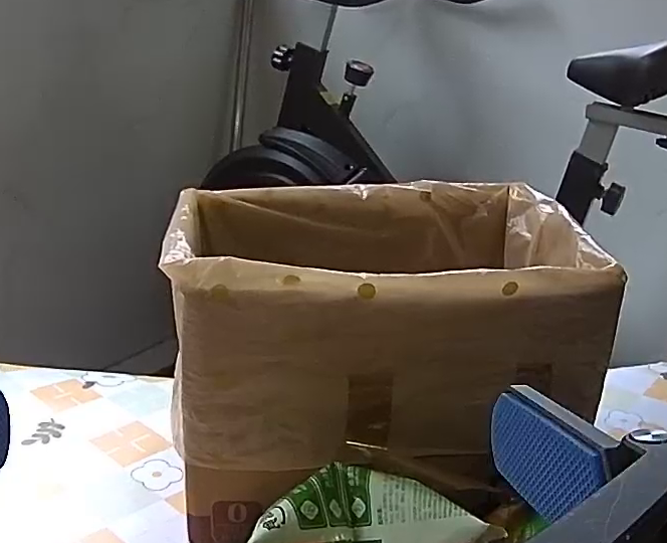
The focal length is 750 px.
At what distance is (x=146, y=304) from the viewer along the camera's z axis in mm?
1699

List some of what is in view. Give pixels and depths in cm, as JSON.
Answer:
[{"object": "worktop", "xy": [82, 439], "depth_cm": 63.6}, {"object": "cardboard box", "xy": [392, 328], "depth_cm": 40.5}, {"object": "green snack bag", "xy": [352, 540], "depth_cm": 39.1}]

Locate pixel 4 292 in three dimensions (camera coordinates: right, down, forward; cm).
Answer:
(-62.8, 4.7, 135.4)

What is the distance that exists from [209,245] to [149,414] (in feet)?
0.663

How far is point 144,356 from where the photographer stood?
1737 mm

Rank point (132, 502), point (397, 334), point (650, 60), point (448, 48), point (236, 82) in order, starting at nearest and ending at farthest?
point (397, 334) < point (132, 502) < point (650, 60) < point (448, 48) < point (236, 82)

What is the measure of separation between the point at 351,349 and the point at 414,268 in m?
0.203

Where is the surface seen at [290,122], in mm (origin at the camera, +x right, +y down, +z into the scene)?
(-81, -287, 1437)

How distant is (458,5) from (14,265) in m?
1.029

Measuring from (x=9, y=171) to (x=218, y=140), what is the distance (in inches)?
22.90

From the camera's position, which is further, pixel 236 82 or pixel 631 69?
pixel 236 82

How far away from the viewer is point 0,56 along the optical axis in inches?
47.76

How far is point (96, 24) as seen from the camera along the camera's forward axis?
1.380 meters

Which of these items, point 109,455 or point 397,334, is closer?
point 397,334

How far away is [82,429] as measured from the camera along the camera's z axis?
65.0 centimetres

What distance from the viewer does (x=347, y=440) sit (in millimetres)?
425

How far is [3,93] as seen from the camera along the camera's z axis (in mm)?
1241

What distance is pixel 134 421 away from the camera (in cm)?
66.5
